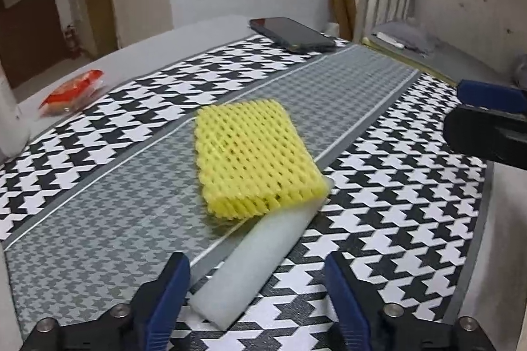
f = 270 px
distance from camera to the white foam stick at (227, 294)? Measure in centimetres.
11.6
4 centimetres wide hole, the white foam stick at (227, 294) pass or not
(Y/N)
Y
